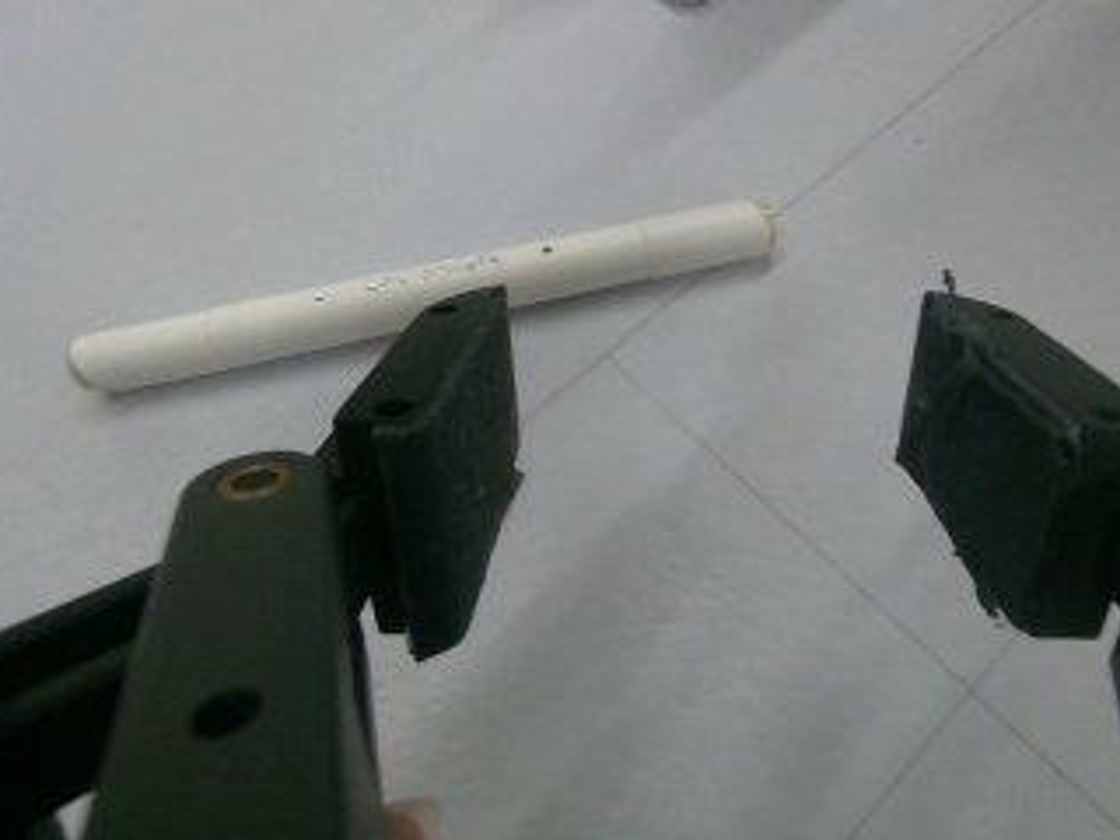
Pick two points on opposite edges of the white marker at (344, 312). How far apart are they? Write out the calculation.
Actual size ≈ 14.4 cm
Opposite edges: (72, 370), (771, 222)
Size in pixels = sqrt((771 - 72)^2 + (370 - 222)^2) = 714 px
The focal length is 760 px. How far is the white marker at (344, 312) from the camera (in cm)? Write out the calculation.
Depth = focal length * actual size / size in pixels = 760 * 14.4 / 714 = 15.3 cm
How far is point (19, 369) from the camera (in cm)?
16.2
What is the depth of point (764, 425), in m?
0.15
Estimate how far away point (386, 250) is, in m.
0.17
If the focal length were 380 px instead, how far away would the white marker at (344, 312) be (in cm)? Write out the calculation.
Depth = focal length * actual size / size in pixels = 380 * 14.4 / 714 = 7.7 cm
